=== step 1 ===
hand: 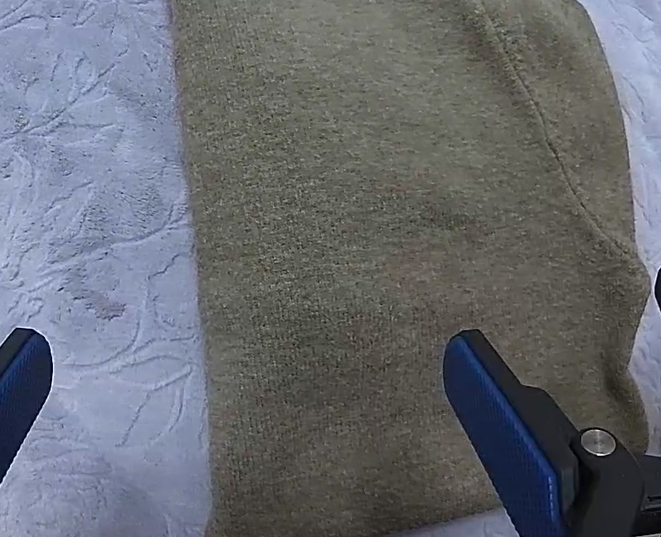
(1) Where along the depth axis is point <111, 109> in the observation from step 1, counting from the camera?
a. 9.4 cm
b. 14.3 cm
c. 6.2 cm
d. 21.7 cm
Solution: d. 21.7 cm
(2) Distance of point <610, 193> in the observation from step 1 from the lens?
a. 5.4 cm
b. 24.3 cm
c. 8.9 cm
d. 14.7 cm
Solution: b. 24.3 cm
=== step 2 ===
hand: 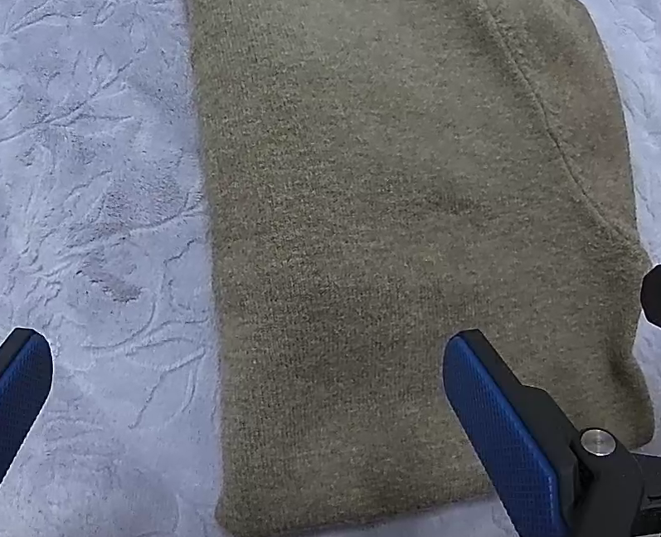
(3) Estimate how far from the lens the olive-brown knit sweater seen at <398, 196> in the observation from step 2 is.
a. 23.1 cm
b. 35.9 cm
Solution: a. 23.1 cm
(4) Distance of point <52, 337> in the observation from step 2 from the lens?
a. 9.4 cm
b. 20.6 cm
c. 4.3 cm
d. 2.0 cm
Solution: b. 20.6 cm
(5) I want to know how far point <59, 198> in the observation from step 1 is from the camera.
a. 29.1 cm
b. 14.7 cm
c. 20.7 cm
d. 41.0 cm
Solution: c. 20.7 cm
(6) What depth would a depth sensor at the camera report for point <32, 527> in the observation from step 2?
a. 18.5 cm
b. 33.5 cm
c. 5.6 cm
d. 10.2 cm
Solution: a. 18.5 cm
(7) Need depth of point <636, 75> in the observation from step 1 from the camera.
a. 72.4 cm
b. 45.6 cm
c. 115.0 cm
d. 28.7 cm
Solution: d. 28.7 cm
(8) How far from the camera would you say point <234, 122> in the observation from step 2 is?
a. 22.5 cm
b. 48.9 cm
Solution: a. 22.5 cm
